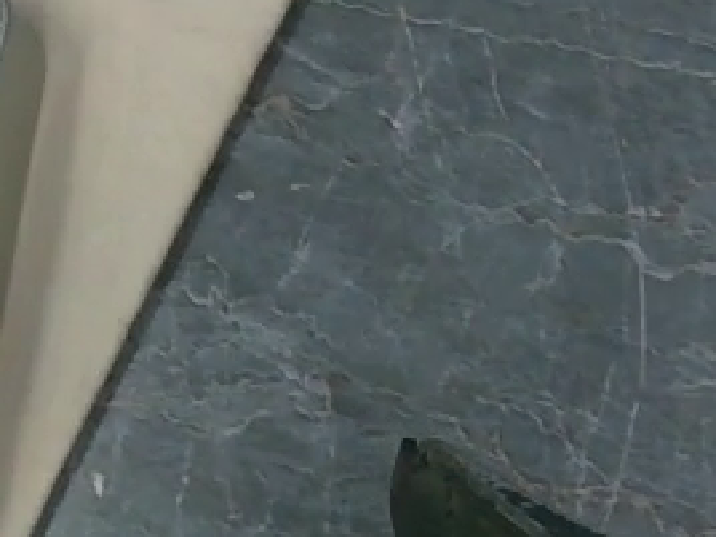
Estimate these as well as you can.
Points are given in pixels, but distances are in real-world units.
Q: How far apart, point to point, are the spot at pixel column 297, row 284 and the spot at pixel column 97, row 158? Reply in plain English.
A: Taking depth into account, the spot at pixel column 297, row 284 and the spot at pixel column 97, row 158 are 5.6 cm apart.
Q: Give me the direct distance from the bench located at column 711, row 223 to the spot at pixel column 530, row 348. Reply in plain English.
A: Measured in 3D, the distance from the bench located at column 711, row 223 to the spot at pixel column 530, row 348 is 4.6 cm.
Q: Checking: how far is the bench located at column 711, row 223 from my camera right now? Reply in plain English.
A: Along the camera's viewing axis, the bench located at column 711, row 223 is 27.0 cm out.
